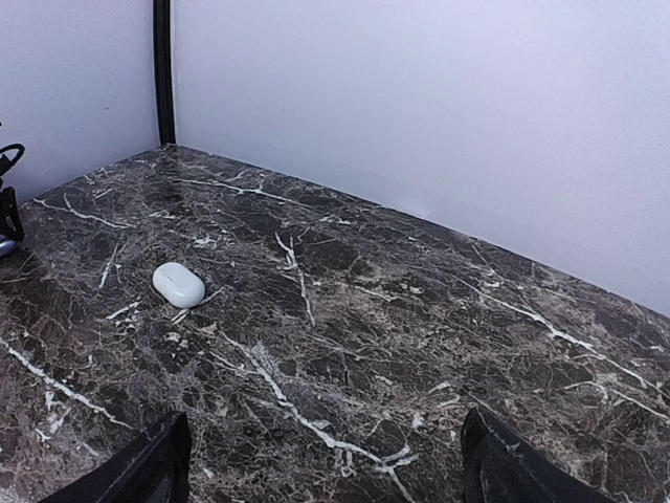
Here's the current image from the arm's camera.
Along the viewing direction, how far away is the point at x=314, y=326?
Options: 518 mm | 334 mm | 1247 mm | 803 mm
334 mm

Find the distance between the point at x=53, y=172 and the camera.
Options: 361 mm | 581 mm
581 mm

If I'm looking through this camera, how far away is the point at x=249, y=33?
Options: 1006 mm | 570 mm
570 mm

